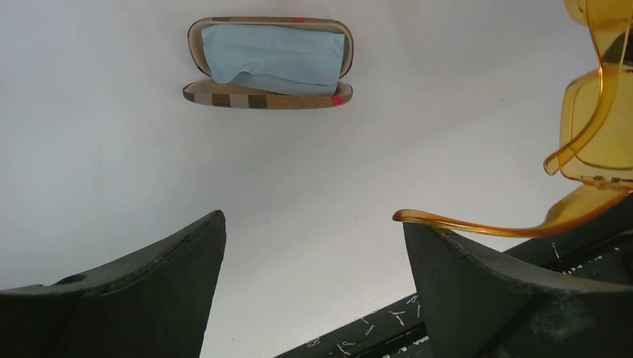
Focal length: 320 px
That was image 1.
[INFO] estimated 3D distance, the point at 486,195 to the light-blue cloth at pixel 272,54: 10.0 inches
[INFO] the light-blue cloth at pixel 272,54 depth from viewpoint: 12.5 inches
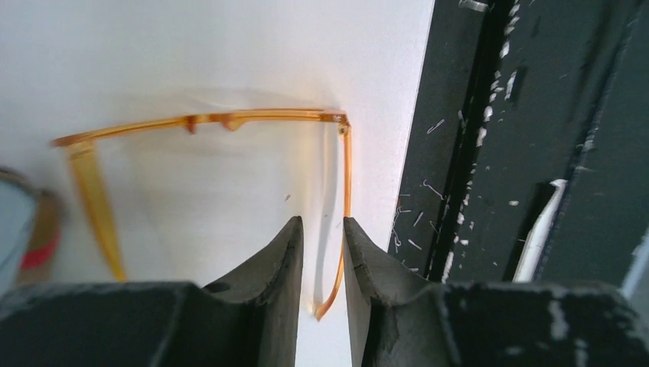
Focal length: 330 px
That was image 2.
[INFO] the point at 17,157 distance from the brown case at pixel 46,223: 2.1 inches
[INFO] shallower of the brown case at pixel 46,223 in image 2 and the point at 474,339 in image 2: the point at 474,339 in image 2
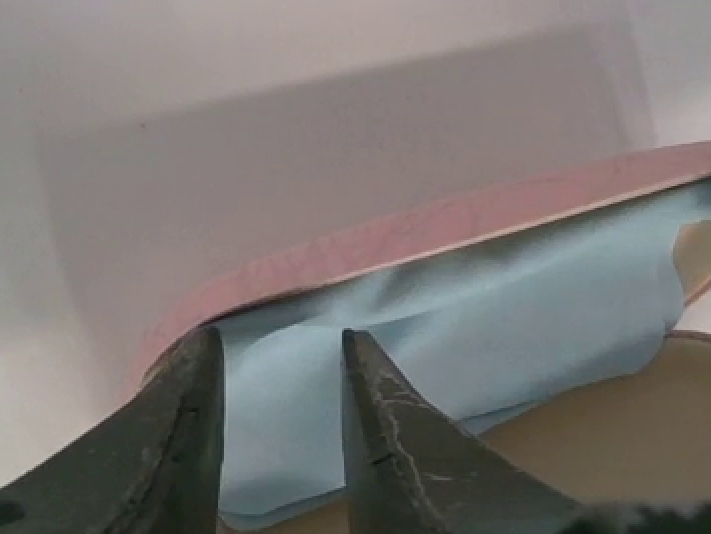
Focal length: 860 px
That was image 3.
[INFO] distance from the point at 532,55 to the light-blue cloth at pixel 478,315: 3.1 inches
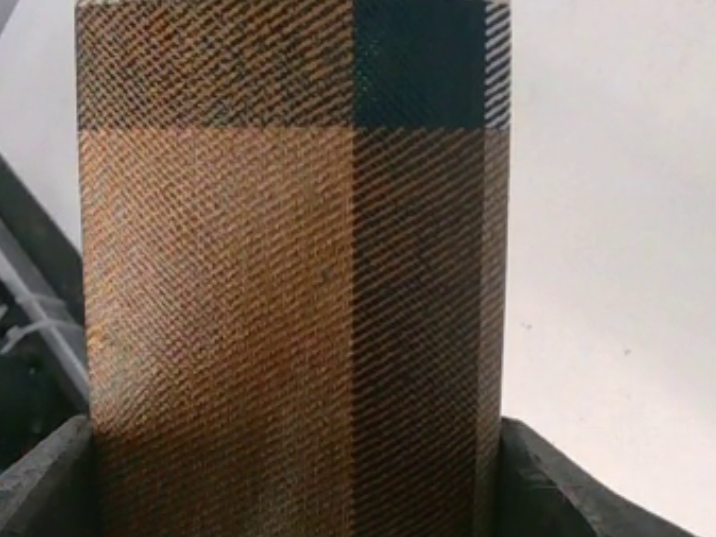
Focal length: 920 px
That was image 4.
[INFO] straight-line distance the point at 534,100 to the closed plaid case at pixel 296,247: 10.0 inches
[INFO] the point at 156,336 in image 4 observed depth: 4.9 inches
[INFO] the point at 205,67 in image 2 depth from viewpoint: 7.2 inches
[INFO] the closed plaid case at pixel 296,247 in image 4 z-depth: 4.8 inches
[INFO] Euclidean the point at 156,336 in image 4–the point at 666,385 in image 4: 8.5 inches
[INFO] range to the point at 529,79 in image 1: 13.2 inches
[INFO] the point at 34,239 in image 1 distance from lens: 12.8 inches
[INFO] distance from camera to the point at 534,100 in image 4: 14.0 inches
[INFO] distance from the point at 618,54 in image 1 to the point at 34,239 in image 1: 18.8 inches
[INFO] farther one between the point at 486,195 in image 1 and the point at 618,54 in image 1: the point at 486,195 in image 1
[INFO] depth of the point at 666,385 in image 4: 11.7 inches
